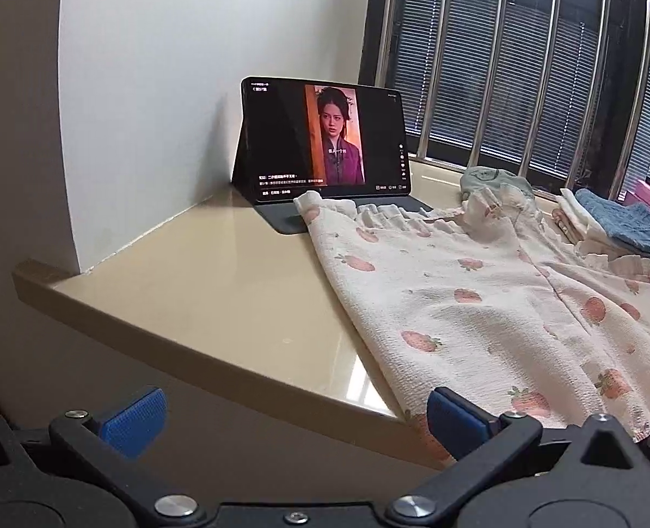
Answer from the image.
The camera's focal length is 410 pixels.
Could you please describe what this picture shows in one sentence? A tablet propped on a stand cover sits on a glossy beige ledge beside a strawberry-print garment and other folded fabrics, with a barred window behind and a gripper's blue-padded fingers in the foreground.
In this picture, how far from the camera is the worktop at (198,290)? 37.6cm
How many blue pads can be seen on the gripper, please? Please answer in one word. Two
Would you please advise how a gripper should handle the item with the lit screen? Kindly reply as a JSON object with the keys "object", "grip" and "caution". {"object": "tablet", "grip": "hold it gently but securely by its edges", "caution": "avoid pressing on the screen or knocking it off its stand"}
